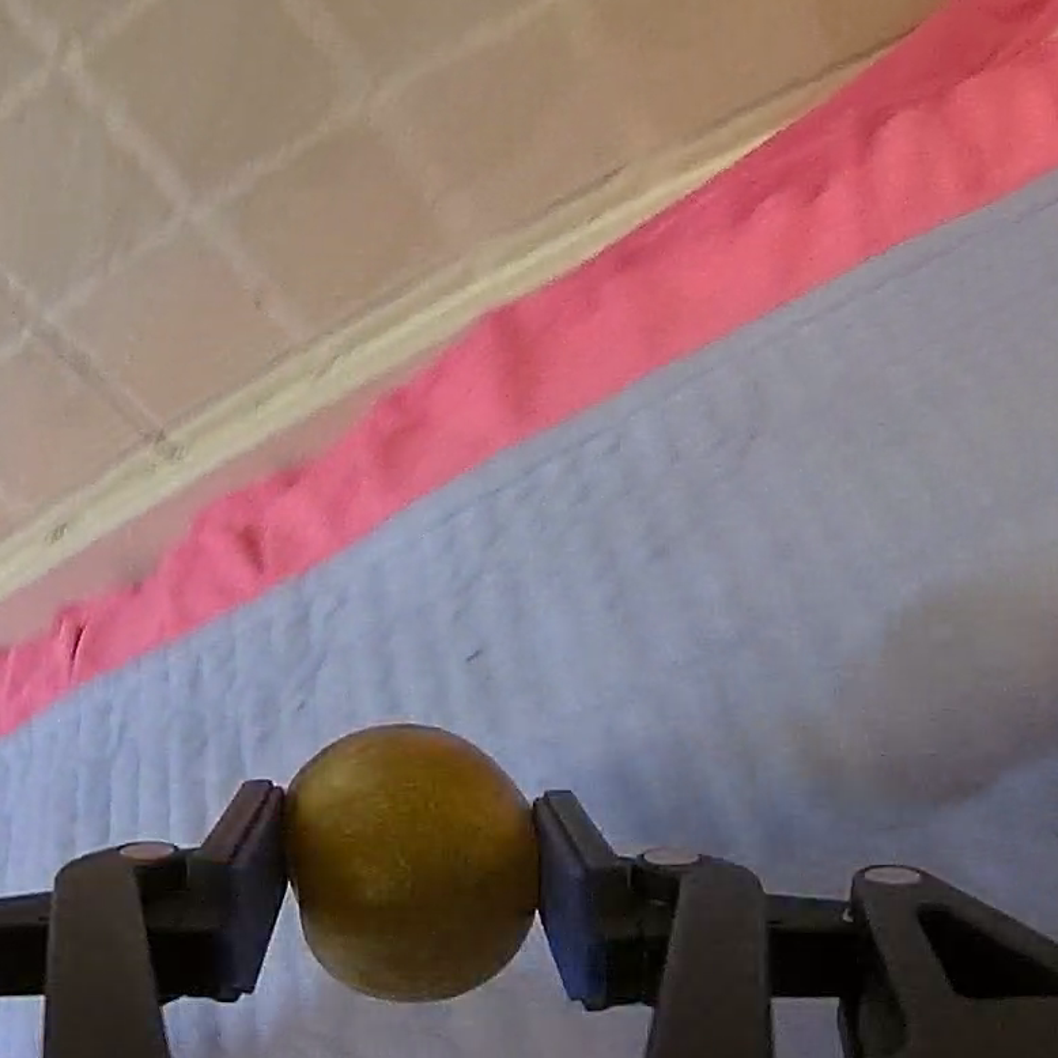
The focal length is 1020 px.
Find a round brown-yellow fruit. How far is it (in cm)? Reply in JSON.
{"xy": [411, 839], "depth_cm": 12.2}
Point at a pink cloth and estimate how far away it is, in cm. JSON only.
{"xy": [993, 90], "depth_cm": 28.0}
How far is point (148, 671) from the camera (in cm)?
37.7
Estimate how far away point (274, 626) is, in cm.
35.6
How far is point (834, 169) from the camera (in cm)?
30.6
